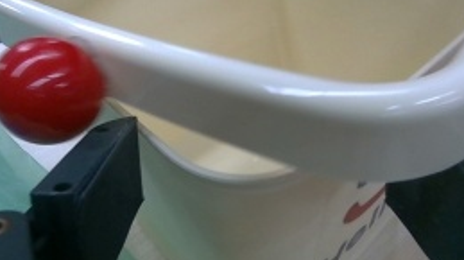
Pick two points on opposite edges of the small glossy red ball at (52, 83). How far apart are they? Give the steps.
True span ≈ 2.5 cm
Endpoints: (8, 128), (84, 52)
Apparent span = √((84 - 8)² + (128 - 52)²) = 107 px
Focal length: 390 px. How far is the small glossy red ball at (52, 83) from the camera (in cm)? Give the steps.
Distance from the camera = focal length × true span / apparent span = 390 × 2.5 / 107 = 9.1 cm
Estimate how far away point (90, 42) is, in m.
0.098
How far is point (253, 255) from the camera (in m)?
0.112
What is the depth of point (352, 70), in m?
0.244
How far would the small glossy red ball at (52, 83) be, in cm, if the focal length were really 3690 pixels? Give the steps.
Distance from the camera = focal length × true span / apparent span = 3690 × 2.5 / 107 = 86.2 cm
